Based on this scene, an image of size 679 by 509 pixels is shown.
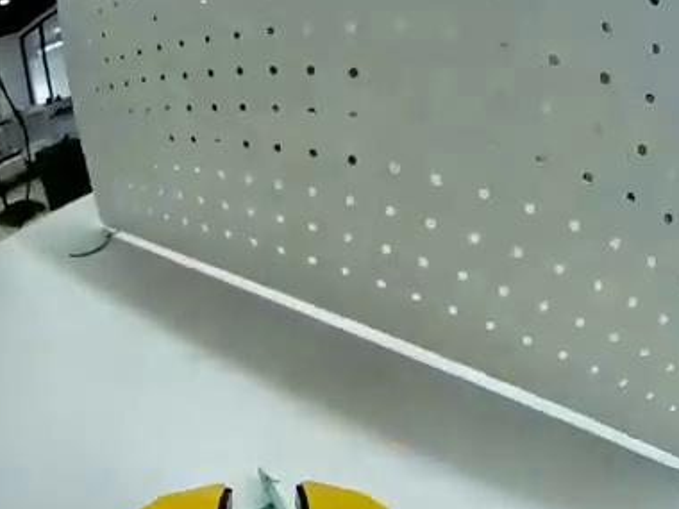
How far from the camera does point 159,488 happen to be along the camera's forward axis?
0.155m

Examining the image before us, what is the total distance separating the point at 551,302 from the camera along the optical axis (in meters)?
0.192

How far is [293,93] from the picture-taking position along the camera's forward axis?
0.210 metres

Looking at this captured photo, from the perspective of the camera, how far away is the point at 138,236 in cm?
36.3

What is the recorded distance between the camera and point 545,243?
7.12 inches

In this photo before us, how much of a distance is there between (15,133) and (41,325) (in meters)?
5.118

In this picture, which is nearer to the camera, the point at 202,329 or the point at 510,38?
the point at 510,38

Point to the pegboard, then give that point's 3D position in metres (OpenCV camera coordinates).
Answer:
(454, 172), at (0.062, -0.044, 0.190)

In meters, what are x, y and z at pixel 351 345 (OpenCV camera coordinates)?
(0.009, 0.064, 0.263)

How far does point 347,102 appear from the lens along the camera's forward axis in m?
0.200

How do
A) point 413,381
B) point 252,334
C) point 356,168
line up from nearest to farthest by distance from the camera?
point 356,168 < point 413,381 < point 252,334

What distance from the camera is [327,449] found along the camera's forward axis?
191 millimetres

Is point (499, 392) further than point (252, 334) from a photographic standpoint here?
No

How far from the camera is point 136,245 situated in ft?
1.217

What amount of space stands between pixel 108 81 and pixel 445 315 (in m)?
0.340

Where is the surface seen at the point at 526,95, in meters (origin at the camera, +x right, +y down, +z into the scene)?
(0.092, -0.077, 0.154)

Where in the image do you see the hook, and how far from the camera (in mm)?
(261,508), 151 mm

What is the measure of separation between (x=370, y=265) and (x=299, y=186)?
0.223 feet

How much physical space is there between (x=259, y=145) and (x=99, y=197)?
0.257 metres
